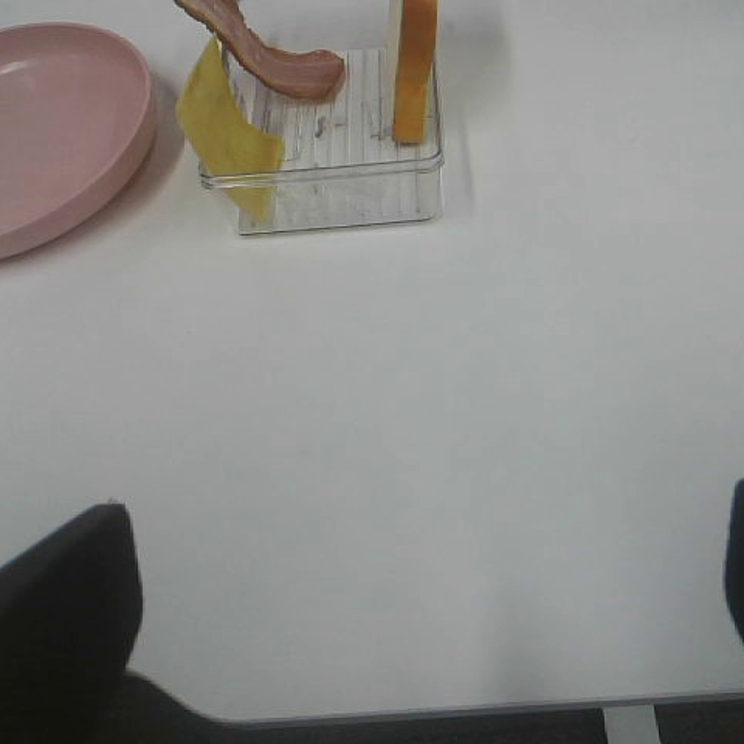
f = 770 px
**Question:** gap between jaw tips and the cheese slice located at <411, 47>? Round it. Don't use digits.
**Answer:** Thirty-seven centimetres.

